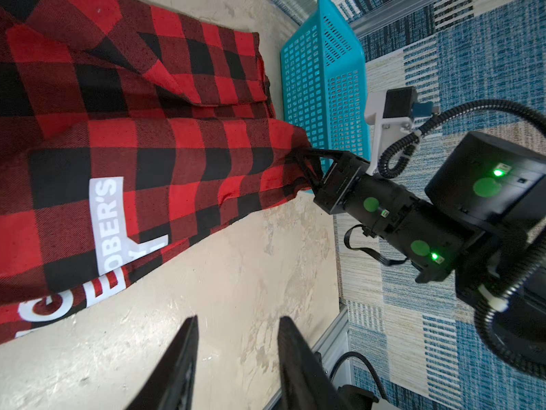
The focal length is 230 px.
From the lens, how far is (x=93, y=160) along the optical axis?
0.513 ft

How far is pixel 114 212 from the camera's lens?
0.180 meters

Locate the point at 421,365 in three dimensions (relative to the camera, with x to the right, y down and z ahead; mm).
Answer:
(372, 382, 664)

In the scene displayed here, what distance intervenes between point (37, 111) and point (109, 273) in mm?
141

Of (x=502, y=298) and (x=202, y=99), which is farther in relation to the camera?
(x=202, y=99)

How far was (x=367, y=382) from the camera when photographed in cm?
74.1

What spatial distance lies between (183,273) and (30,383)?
0.155 m

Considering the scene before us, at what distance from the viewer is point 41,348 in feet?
0.549

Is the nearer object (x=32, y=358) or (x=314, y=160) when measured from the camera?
(x=32, y=358)

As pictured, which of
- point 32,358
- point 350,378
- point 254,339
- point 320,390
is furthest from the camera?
point 350,378

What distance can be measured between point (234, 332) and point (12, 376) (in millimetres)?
254

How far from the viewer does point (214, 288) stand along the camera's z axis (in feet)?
1.062

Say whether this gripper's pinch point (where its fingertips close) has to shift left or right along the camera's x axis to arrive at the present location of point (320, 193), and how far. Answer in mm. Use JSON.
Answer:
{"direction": "right", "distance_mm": 71}

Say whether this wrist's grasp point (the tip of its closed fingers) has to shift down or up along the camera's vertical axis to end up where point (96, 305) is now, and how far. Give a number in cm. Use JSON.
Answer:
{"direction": "down", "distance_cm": 4.3}

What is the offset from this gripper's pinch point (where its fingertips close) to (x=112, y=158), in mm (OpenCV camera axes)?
(-115, -84, 73)

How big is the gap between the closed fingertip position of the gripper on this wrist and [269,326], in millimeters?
369

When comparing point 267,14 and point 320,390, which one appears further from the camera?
point 267,14

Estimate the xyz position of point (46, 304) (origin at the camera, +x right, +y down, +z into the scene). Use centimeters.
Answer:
(-16.8, 7.0, 14.9)

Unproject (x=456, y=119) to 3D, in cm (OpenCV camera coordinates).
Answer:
(39.7, -17.7, 56.6)

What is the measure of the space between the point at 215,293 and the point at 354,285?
1.749 ft

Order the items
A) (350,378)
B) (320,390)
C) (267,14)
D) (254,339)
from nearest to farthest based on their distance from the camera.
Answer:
(320,390) < (254,339) < (267,14) < (350,378)

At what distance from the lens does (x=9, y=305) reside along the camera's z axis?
0.128m

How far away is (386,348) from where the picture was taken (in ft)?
2.318

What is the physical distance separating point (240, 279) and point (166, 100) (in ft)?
0.871

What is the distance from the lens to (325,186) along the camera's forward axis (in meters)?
0.293

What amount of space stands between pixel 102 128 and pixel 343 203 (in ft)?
0.857

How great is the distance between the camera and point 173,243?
0.247 meters
